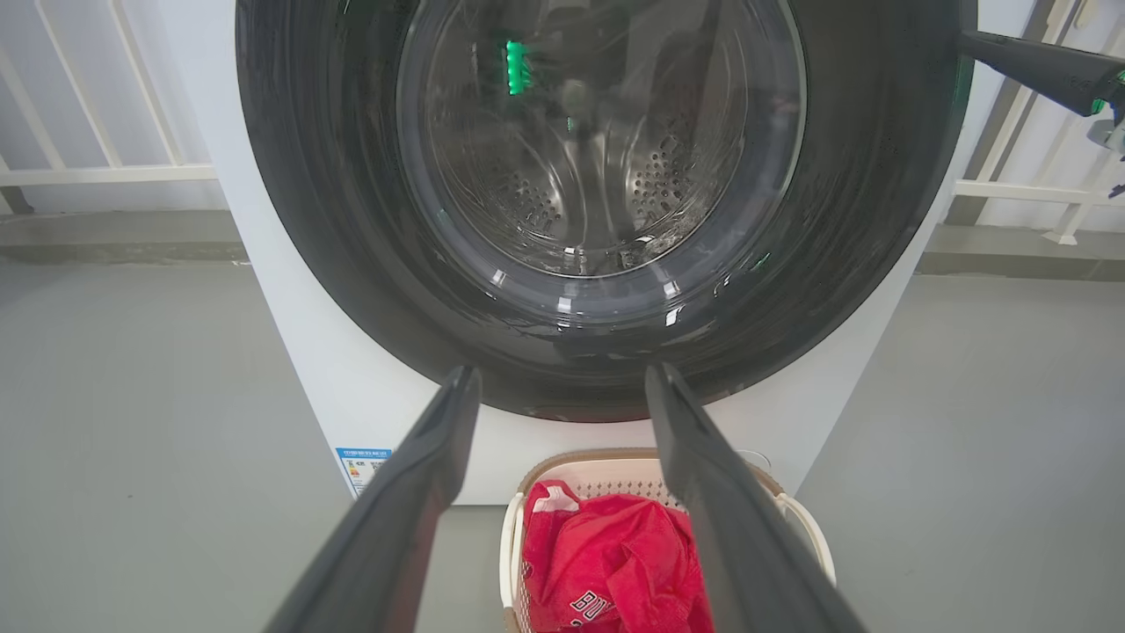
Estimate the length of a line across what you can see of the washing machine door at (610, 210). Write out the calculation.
True size ≈ 46.0 cm
Endpoints: (276, 210), (927, 210)
Size in pixels = 927 − 276 = 651 px
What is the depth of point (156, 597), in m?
0.47
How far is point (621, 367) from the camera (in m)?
0.38
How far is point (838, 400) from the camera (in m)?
0.46
